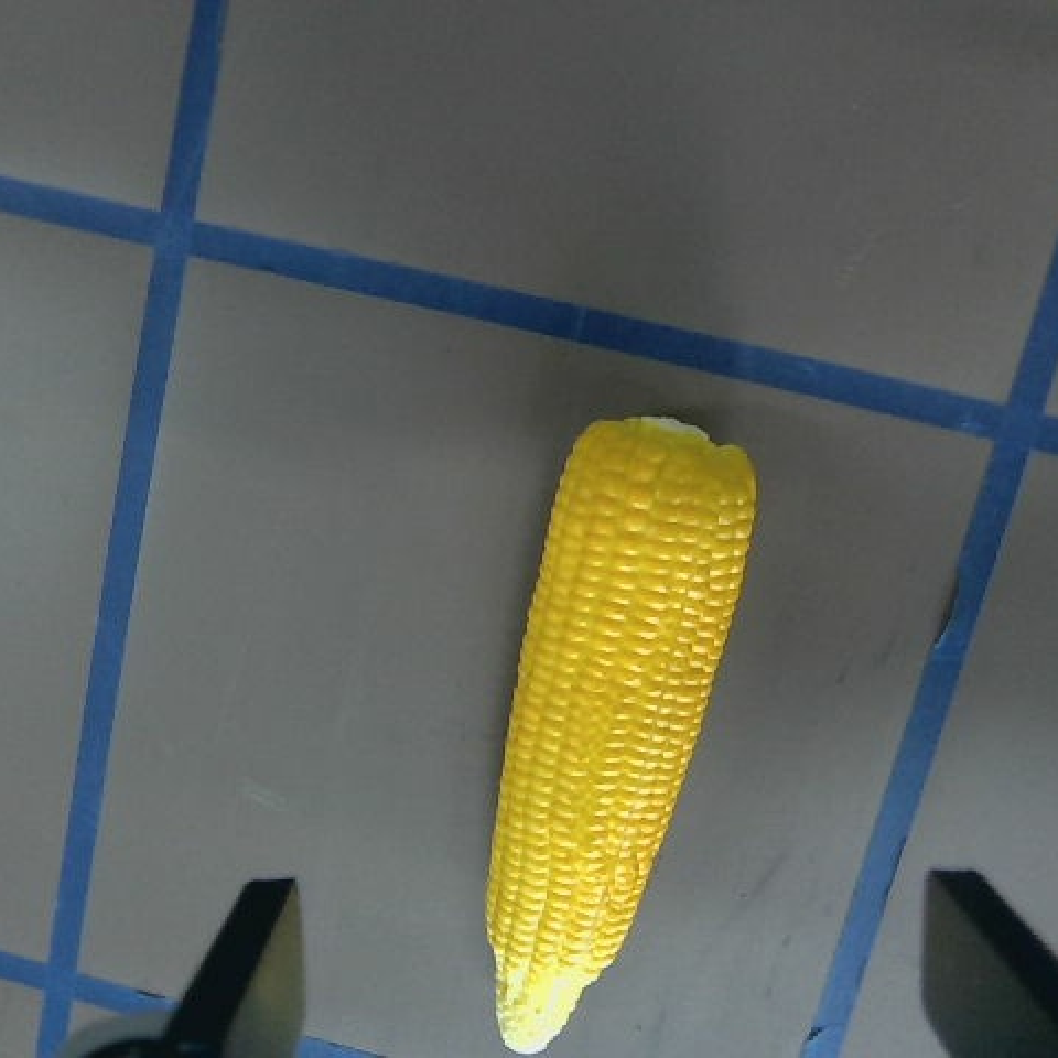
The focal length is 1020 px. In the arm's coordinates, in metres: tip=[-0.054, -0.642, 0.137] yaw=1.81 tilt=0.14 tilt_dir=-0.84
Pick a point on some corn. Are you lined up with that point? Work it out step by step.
Corn: pixel (653, 512)
Where the gripper would land: (619, 707)
Error right in the picture ≈ 0.008 m
Error up in the picture ≈ 0.049 m
Picture right, in the arm's axes = (cos(yaw), sin(yaw)) = (cos(1.81), sin(1.81)) = (-0.237, 0.972)
Picture up, in the arm's axes = (-sin(yaw), cos(yaw)) = (-0.972, -0.237)
Move = error right × picture right + error up × picture up = 0.008 × (-0.237, 0.972) + 0.049 × (-0.972, -0.237) = (-0.050, -0.004) m
New position = tip + move = (-0.054, -0.642) + (-0.050, -0.004) = (-0.104, -0.646) m
Length of the move = √((-0.050)² + (-0.004)²) = 0.050 m
Lined up (within 0.02 m)? 0.050 ≥ 0.02, so no
